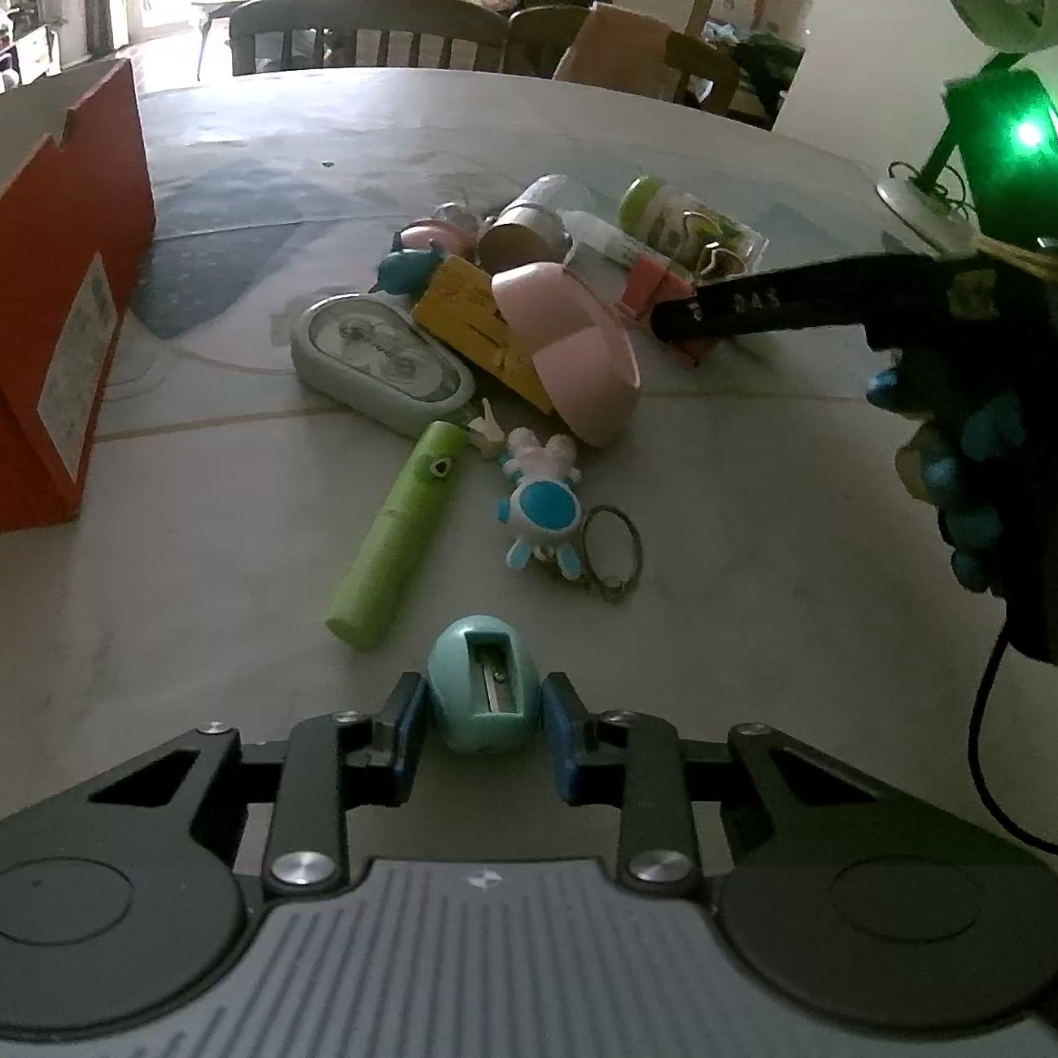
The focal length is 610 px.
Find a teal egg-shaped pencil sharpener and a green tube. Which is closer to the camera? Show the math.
Teal egg-shaped pencil sharpener: at (483, 694), depth ≈ 14.1 cm
Green tube: at (400, 534), depth ≈ 18.2 cm
Compare the depths: 14.1 < 18.2
Answer: teal egg-shaped pencil sharpener
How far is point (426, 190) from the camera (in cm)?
32.3
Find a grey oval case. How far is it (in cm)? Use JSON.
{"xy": [380, 371], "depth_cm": 22.0}
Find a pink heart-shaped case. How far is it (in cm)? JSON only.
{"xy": [567, 351], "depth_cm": 20.2}
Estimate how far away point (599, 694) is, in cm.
18.2
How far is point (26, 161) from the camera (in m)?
0.123
